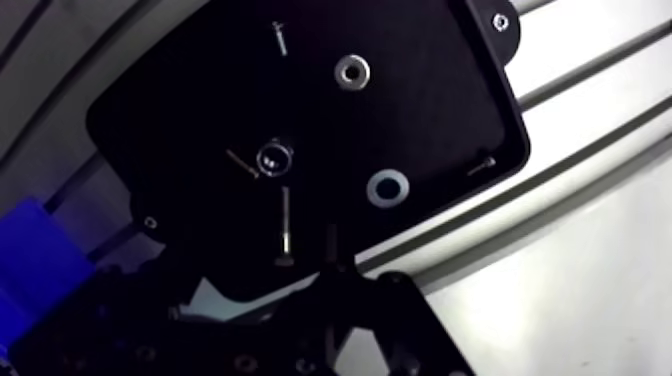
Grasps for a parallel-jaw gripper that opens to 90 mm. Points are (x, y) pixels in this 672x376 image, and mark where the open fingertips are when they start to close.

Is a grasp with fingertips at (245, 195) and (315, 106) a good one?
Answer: Yes

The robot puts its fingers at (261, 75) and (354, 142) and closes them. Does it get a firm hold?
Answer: No

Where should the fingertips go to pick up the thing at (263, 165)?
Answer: [[243, 137], [311, 168]]

